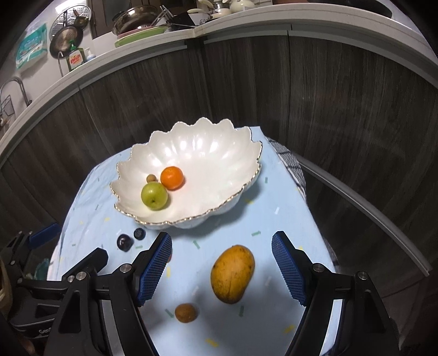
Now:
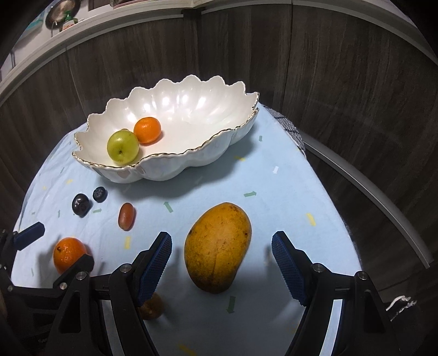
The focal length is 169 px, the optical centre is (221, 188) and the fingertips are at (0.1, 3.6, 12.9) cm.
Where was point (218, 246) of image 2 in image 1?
[232, 275]
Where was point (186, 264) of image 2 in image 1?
[212, 286]
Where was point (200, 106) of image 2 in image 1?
[213, 150]
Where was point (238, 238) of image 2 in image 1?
[245, 270]
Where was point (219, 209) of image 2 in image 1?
[233, 251]
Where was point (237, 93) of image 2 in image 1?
[245, 139]
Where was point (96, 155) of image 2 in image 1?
[131, 200]
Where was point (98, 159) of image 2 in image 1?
[134, 205]
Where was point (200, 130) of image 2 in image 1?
[216, 174]
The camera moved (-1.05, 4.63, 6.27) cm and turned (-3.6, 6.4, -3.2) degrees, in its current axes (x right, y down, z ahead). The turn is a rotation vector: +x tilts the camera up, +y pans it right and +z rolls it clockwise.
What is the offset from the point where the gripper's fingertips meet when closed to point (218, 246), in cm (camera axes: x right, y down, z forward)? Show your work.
Match in image 1: (232, 275)
Lens distortion: too large to triangulate
Estimated depth ≈ 11.6 cm
Right of the camera = (x - centre x) × depth / focal length = (218 - 221) × 11.6 / 169 = -0.2 cm
Down from the camera = (y - centre y) × depth / focal length = (246 - 188) × 11.6 / 169 = 4.0 cm
From the fingertips = (right, down, depth) - fingertips = (-0.2, 4.0, 11.6) - (0.1, 3.6, 12.9) = (-0.3, 0.4, -1.3) cm
Would closing now pinch that exact spot? yes
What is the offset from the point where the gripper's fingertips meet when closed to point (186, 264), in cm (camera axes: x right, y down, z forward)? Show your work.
Match in image 1: (212, 286)
Lens distortion: too large to triangulate
Estimated depth ≈ 12.0 cm
Right of the camera ≈ -2.8 cm
Down from the camera ≈ 5.9 cm
From the fingertips = (right, down, depth) - fingertips = (-2.8, 5.9, 12.0) - (0.1, 3.6, 12.9) = (-2.9, 2.3, -0.9) cm
Would closing now pinch that exact spot? no
